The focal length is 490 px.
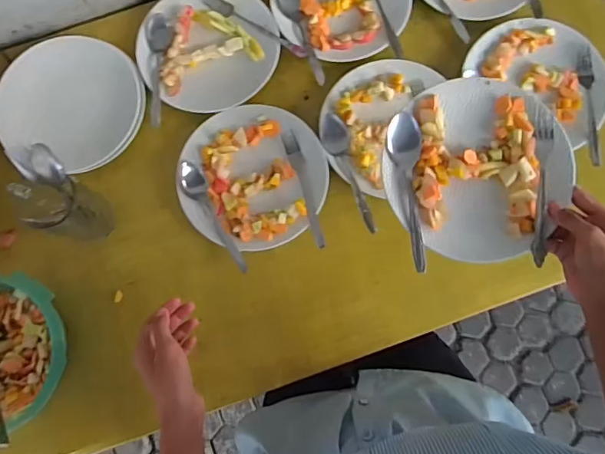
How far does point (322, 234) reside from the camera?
25.98 inches

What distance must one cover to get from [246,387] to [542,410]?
1089 millimetres

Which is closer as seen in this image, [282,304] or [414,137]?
[414,137]

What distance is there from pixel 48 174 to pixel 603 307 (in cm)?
60.7

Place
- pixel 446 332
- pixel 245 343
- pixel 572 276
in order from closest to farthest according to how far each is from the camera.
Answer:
pixel 572 276
pixel 245 343
pixel 446 332

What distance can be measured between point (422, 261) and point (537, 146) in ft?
0.596

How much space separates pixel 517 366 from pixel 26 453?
1.241m

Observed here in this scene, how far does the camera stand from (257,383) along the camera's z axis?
2.155 ft

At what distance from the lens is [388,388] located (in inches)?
23.33

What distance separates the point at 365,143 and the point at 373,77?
0.330 ft

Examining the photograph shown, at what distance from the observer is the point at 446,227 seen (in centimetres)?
52.7

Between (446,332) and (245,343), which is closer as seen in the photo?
(245,343)

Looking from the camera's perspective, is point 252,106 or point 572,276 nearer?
point 572,276

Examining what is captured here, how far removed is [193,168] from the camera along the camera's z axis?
66.3 centimetres

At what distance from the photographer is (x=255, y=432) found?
1.906 feet

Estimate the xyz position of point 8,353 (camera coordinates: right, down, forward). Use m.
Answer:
(-0.386, 0.166, 0.647)

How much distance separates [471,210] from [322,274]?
22.4 cm

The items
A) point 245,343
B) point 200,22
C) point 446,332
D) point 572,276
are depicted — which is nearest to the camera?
point 572,276

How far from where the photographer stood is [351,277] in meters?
0.668

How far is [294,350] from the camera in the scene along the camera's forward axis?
2.182 feet

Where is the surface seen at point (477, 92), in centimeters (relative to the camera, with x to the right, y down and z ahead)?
(19.5, -15.1, 55.2)

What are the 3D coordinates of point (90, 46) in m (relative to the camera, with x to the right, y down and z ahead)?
(-0.302, -0.258, 0.705)

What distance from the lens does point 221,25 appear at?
0.732 meters
